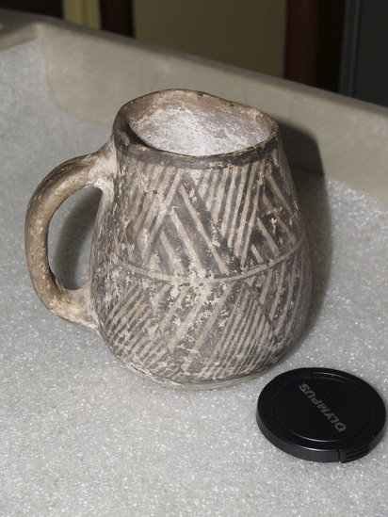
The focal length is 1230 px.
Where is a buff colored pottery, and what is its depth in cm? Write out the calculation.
Position in the image: (184, 242)
Edge pixels: (155, 92), (212, 386)
Span in pixels = sqrt((212 - 155)**2 + (386 - 92)**2) = 299 px
Actual span ~ 14.4 cm
Depth = focal length * actual span / span in pixels = 1230 * 14.4 / 299 = 59.2 cm
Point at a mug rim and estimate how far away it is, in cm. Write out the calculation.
Position in the image: (161, 154)
Edge pixels: (112, 130), (278, 139)
Span in pixels = sqrt((278 - 112)**2 + (139 - 130)**2) = 166 px
Actual span ~ 7.8 cm
Depth = focal length * actual span / span in pixels = 1230 * 7.8 / 166 = 57.8 cm
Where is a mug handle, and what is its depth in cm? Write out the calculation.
Position in the image: (40, 223)
Edge pixels: (54, 312), (72, 159)
Span in pixels = sqrt((72 - 54)**2 + (312 - 159)**2) = 154 px
Actual span ~ 7.6 cm
Depth = focal length * actual span / span in pixels = 1230 * 7.6 / 154 = 60.7 cm
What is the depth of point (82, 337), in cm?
68.0
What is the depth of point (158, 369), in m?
0.603
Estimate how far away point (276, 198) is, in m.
0.587
